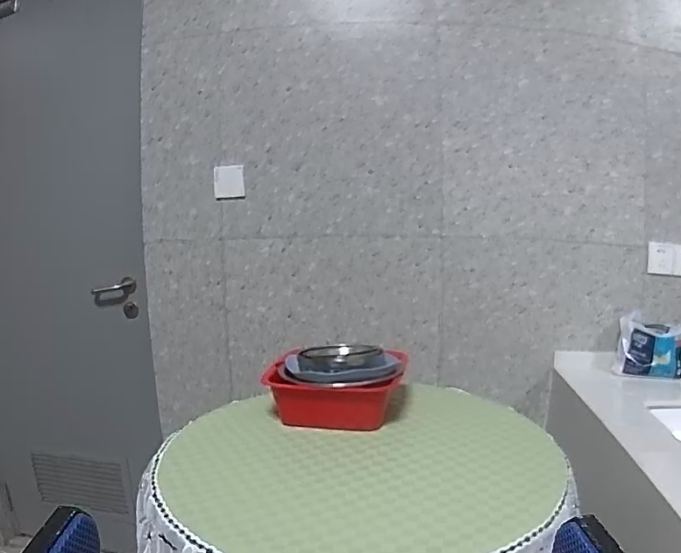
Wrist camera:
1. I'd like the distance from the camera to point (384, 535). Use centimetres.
61.1
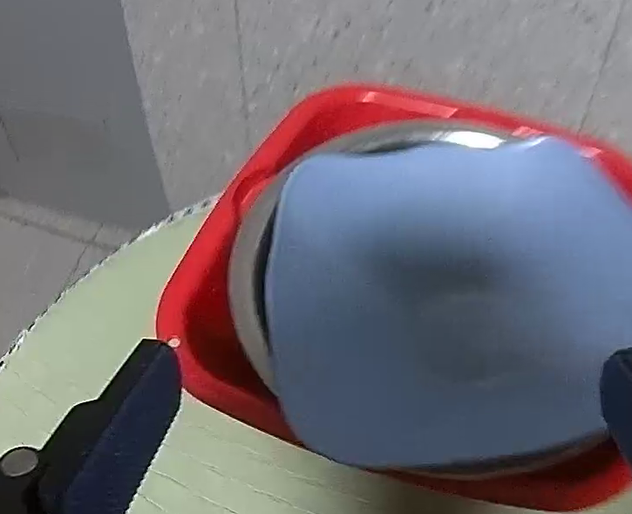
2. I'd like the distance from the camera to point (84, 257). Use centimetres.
158.9
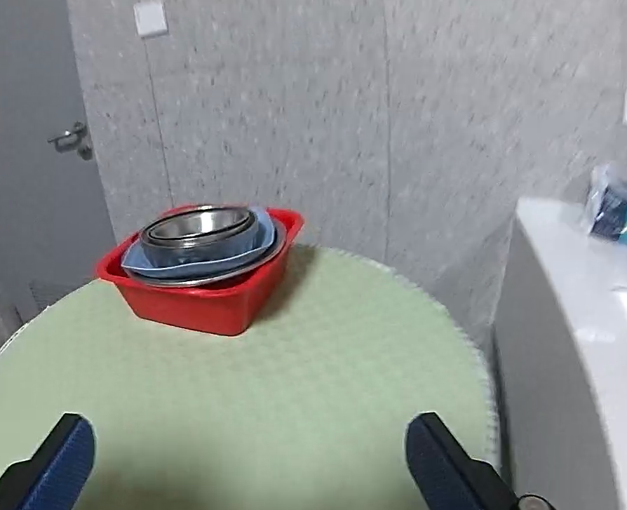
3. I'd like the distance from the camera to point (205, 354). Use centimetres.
45.9
